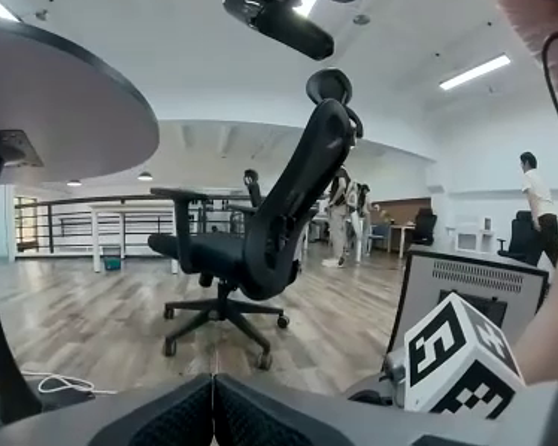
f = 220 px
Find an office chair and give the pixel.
column 248, row 257

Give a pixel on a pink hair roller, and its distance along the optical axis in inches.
This photo doesn't show any pink hair roller.

